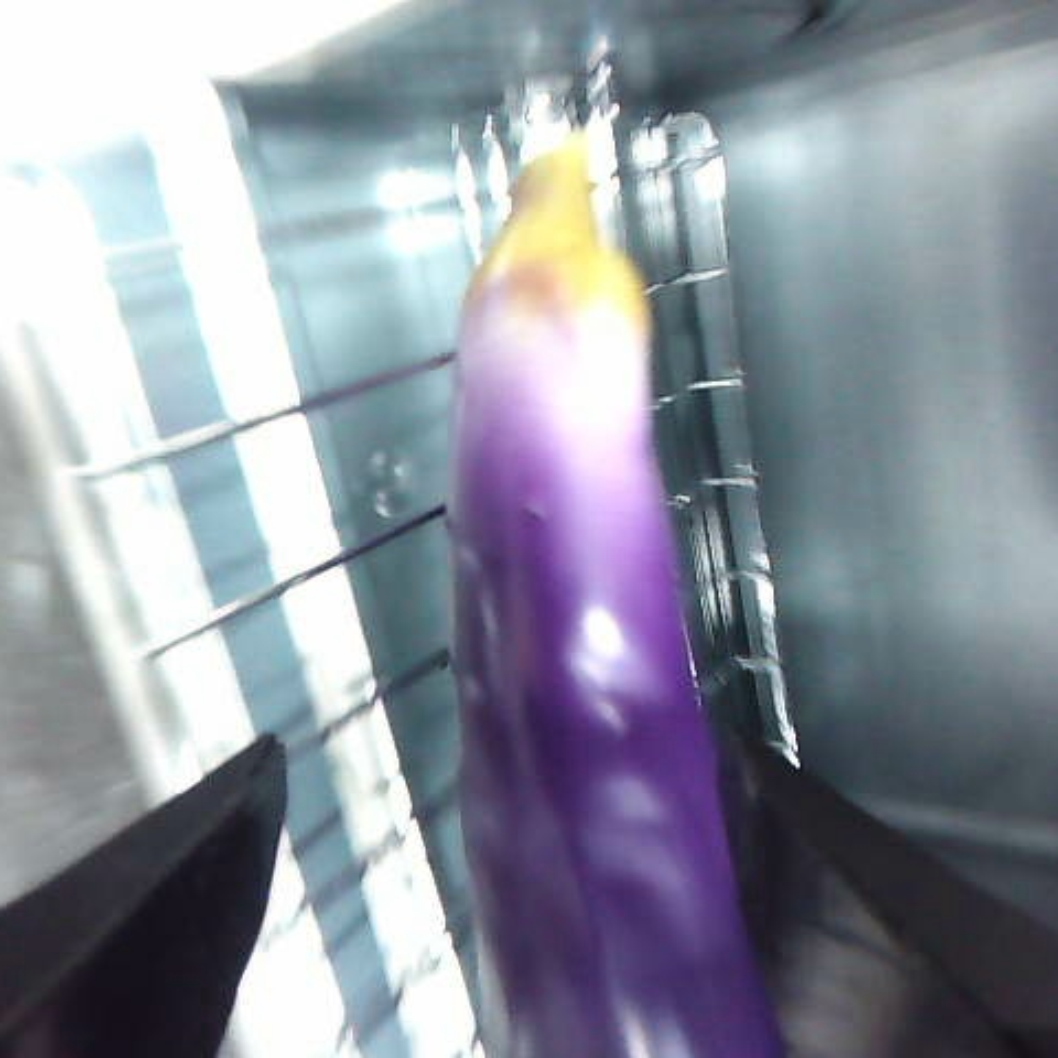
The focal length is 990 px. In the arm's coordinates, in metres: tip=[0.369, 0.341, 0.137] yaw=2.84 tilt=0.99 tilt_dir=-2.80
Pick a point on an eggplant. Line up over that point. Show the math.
Eggplant: pixel (583, 662)
Going straight down, the gripper lands at: (508, 764)
Error right in the picture: about 0.002 m
Error up in the picture: about 0.012 m
Picture right, in the arm's axes = (cos(yaw), sin(yaw)) = (cos(2.84), sin(2.84)) = (-0.955, 0.297)
Picture up, in the arm's axes = (-sin(yaw), cos(yaw)) = (-0.297, -0.955)
Move = error right * picture right + error up * picture up = 0.002 * (-0.955, 0.297) + 0.012 * (-0.297, -0.955) = (-0.005, -0.011) m
New position = tip + move = (0.369, 0.341) + (-0.005, -0.011) = (0.364, 0.330) m
Length of the move = sqrt((-0.005)^2 + (-0.011)^2) = 0.012 m
Lined up before moving (within 0.02 m)? 0.012 < 0.02, so yes
